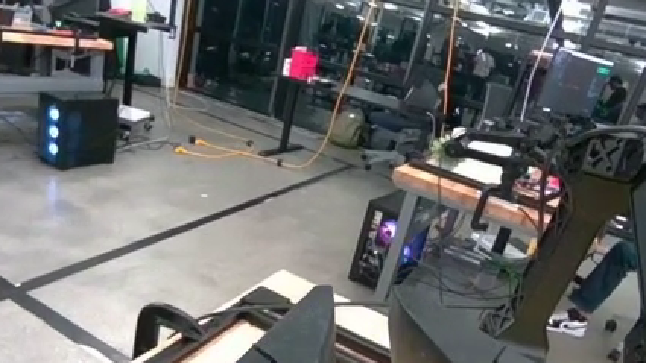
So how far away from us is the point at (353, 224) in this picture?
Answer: I'd estimate 363.8 centimetres.
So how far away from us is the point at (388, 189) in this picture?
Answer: I'd estimate 469.7 centimetres.
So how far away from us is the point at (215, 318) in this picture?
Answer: I'd estimate 72.0 centimetres.
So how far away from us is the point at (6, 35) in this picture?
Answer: I'd estimate 305.4 centimetres.
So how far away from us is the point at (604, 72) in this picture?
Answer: I'd estimate 295.5 centimetres.
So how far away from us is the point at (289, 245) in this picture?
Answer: I'd estimate 306.5 centimetres.
